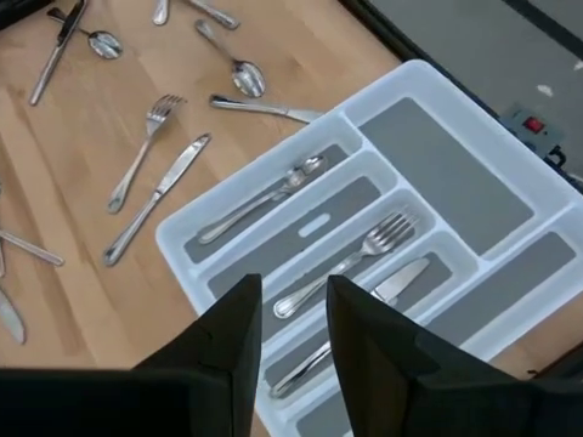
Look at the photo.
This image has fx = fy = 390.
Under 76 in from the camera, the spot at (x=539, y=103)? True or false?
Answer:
true
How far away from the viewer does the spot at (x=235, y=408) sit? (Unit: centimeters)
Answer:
6.2
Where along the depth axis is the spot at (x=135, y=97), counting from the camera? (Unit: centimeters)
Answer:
56.0
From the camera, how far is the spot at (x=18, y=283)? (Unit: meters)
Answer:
0.468
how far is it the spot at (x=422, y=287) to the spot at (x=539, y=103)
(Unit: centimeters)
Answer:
139.6
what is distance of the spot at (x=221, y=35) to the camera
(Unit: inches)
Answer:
23.3
